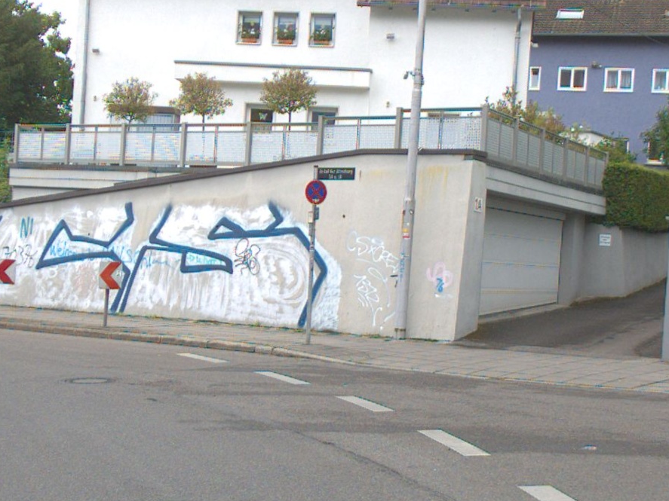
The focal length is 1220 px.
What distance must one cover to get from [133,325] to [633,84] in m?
35.3

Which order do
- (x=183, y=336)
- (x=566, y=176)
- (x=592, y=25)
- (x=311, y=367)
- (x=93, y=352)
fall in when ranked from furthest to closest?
(x=592, y=25) > (x=566, y=176) > (x=183, y=336) > (x=93, y=352) > (x=311, y=367)

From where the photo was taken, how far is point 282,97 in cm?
2701

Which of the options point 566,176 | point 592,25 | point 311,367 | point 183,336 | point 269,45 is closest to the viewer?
point 311,367

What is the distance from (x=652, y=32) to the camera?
53.4 meters

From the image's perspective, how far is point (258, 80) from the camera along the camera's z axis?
3229 cm

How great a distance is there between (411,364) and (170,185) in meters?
9.95

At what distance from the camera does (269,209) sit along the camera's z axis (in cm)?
2544

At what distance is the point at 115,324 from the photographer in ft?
81.4

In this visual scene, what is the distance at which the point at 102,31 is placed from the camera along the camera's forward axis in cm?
3535

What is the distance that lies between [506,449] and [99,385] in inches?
256

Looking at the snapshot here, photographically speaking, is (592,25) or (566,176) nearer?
(566,176)

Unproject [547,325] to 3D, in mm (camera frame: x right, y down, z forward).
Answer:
(4285, 1441, 24817)

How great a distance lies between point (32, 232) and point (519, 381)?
16.1 metres

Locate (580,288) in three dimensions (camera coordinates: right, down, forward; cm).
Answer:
(596, 89, 3010)

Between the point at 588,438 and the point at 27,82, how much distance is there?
1383 inches

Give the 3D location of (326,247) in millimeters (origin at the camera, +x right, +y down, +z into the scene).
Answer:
(-160, -56, 24428)

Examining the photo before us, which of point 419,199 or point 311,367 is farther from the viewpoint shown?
point 419,199

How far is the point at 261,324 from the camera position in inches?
988

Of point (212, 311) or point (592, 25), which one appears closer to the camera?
point (212, 311)

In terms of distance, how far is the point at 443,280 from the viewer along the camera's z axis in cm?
2278

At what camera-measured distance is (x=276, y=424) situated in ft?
39.7

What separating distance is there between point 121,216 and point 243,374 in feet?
38.2
